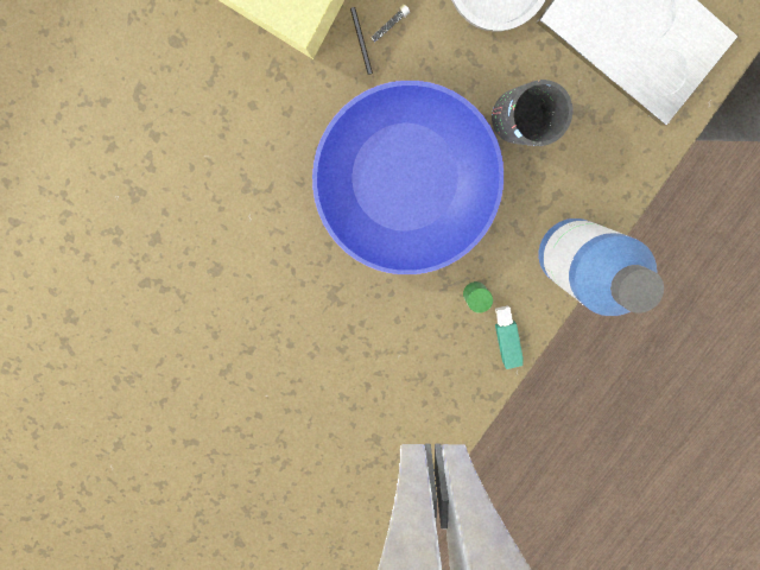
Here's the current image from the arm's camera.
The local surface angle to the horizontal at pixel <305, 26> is 0°.
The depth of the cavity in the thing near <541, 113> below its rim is 59 mm.
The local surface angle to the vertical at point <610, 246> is 33°.
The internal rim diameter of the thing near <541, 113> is 40 mm.
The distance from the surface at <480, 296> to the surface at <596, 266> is 109 mm.
